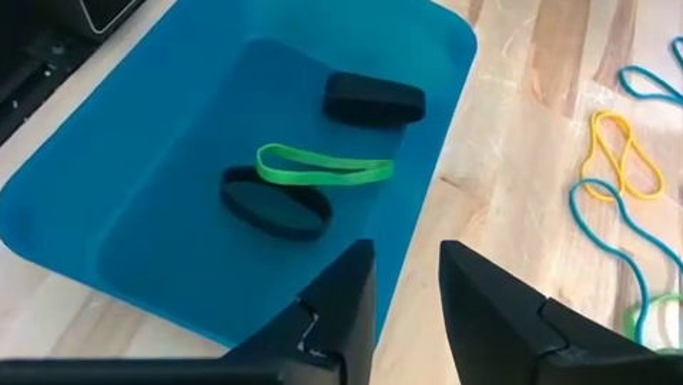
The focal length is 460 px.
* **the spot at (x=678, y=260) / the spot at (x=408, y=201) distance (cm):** 20.4
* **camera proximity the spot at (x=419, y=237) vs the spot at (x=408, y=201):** spot at (x=408, y=201)
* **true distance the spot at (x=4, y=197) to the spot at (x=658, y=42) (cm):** 45.4
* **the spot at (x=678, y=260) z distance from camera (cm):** 27.9
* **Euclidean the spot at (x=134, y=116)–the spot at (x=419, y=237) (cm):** 14.8
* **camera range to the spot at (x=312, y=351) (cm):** 6.1
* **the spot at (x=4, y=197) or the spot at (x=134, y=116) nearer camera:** spot at (x=4, y=197)
